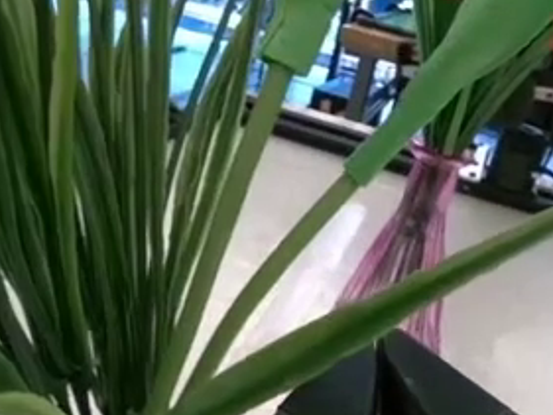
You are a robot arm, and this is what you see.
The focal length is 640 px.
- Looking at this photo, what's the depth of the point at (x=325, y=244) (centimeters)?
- 52.0 cm
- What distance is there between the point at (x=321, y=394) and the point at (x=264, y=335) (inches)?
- 12.5 in
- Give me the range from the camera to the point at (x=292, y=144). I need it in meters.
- 0.754 m
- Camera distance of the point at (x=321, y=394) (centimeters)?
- 7.8 cm
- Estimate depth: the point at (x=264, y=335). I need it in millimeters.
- 390 mm
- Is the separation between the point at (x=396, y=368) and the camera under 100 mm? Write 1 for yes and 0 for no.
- 1
